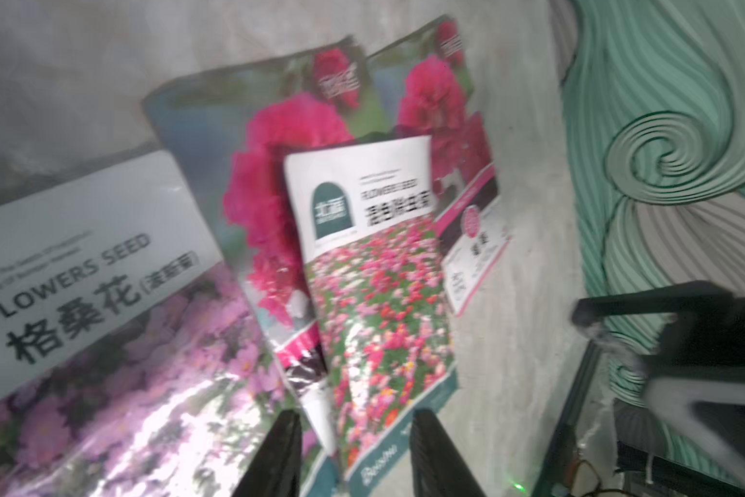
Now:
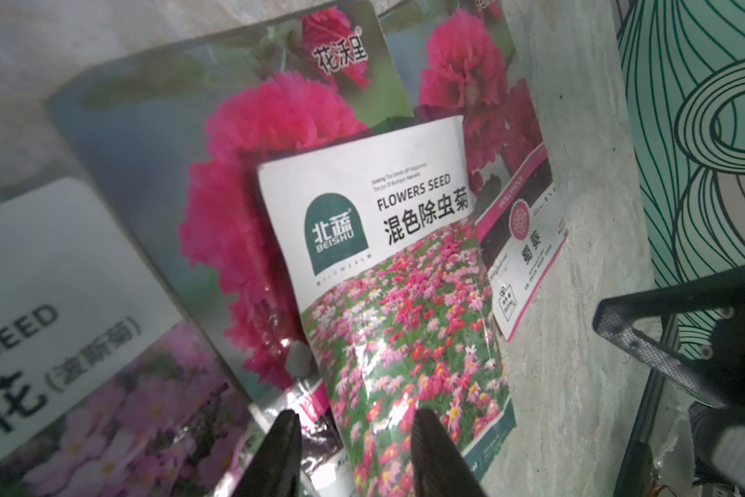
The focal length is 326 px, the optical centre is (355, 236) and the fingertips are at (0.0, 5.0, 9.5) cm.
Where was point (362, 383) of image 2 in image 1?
[343, 326]
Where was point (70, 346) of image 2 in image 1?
[156, 264]
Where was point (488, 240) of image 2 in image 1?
[445, 234]
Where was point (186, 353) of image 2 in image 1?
[224, 283]
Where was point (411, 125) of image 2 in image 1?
[390, 139]
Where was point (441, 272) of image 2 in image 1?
[406, 254]
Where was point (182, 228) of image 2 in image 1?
[225, 197]
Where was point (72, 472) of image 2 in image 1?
[152, 349]
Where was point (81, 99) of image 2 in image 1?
[167, 100]
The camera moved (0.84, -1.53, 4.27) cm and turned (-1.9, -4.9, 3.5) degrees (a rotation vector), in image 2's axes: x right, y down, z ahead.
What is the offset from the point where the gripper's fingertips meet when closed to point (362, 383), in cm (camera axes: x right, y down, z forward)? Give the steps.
Same point in image 1: (343, 326)
Lens distortion: small
Corrected for the turn = (343, 326) rotated by (1.9, 4.9, -3.5) degrees = (376, 314)
Disparity in y = 314 - 383 = -69 px
Pixels from centre = 314 - 236 = 78 px
Depth = (focal length * move down - pixels from centre * move ahead) / disparity = (326 * (-1.53) - 78 * 4.27) / (-69) = (-498.78 - 333.06) / (-69) = -831.84 / (-69) = 12.1 cm
Right of the camera ≈ 0.3 cm
Down from the camera ≈ 5.1 cm
From the fingertips = (right, down, depth) - fingertips = (0.3, 5.1, 12.1) - (0.0, 5.0, 9.5) = (0.3, 0.1, 2.6) cm
Between the fingers? no
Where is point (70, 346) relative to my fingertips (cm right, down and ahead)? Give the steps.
Same point in image 1: (156, 264)
Lens distortion: small
Corrected for the turn = (156, 264) rotated by (1.9, 4.9, -3.5) degrees = (195, 263)
Disparity in x = 195 - 70 = 125 px
Pixels from centre = 195 - 355 = -160 px
Depth = (focal length * move right - pixels from centre * move ahead) / disparity = (326 * 0.84 - (-160) * 4.27) / 125 = (273.84 - (-683.2)) / 125 = 957.04 / 125 = 7.7 cm
Right of the camera ≈ -6.7 cm
Down from the camera ≈ 2.4 cm
From the fingertips = (right, down, depth) - fingertips = (-6.7, 2.4, 7.7) - (0.0, 5.0, 9.5) = (-6.7, -2.6, -1.8) cm
Between the fingers? no
